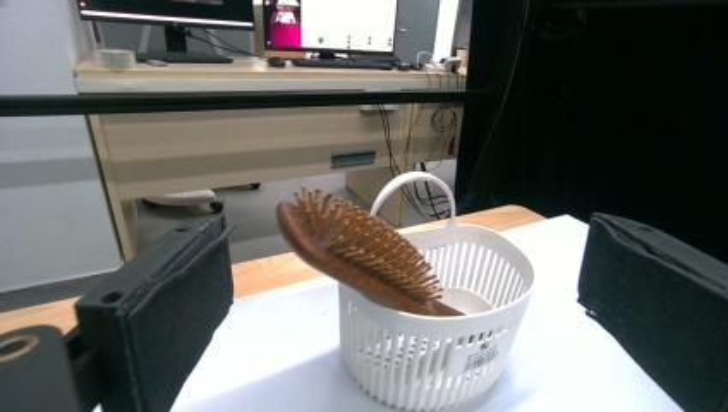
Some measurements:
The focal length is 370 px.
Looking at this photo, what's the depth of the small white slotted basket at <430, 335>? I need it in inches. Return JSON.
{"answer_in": 9.5}
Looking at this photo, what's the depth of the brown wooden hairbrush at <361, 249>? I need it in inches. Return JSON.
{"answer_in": 8.6}
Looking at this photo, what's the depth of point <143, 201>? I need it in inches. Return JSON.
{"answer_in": 74.3}
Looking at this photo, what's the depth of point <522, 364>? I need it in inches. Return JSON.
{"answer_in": 13.1}
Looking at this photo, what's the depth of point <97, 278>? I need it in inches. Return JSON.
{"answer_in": 50.0}
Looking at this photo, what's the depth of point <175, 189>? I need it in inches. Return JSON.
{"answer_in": 52.3}
